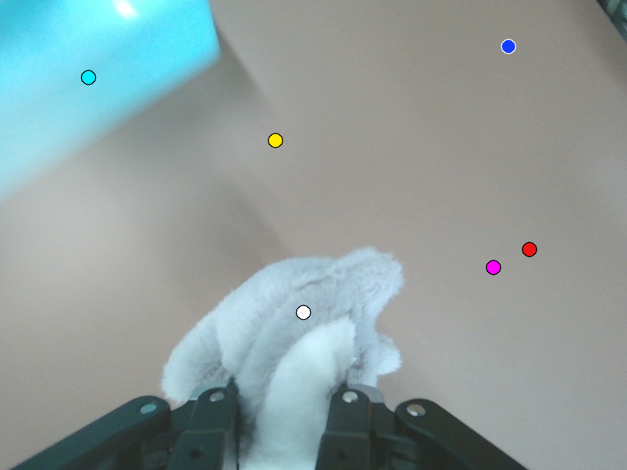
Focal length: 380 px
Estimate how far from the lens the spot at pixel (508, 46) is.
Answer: 344 mm
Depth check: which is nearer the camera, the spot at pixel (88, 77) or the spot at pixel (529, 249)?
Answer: the spot at pixel (88, 77)
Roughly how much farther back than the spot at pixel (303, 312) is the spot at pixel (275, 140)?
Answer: 203 mm
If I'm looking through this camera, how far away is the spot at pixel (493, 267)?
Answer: 345 mm
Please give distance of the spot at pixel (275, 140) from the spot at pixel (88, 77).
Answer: 144 mm
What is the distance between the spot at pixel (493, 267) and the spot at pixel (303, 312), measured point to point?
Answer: 272 mm
